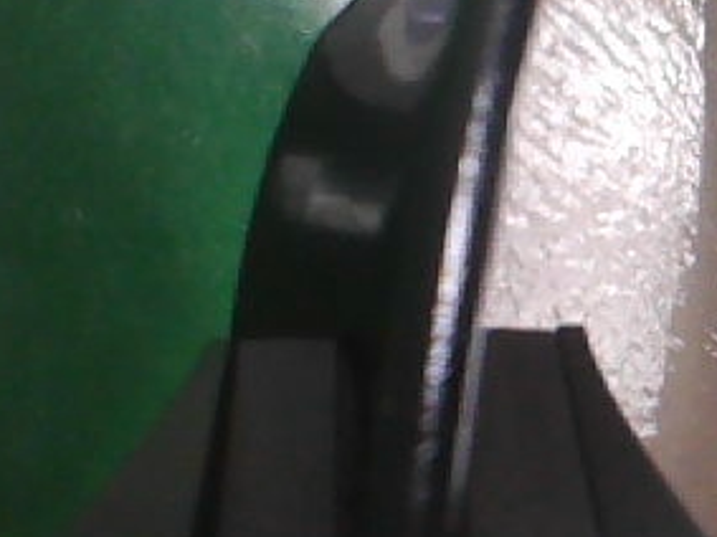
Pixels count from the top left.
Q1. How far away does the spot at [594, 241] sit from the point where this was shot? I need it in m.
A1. 0.188 meters

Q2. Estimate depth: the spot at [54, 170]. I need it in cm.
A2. 33.7 centimeters

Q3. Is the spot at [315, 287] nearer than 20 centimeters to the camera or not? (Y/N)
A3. Y

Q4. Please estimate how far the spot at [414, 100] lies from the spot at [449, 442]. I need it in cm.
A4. 4.0 centimeters

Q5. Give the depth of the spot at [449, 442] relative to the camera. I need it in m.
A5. 0.091 meters

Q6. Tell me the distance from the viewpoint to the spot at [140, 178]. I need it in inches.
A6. 14.3 inches

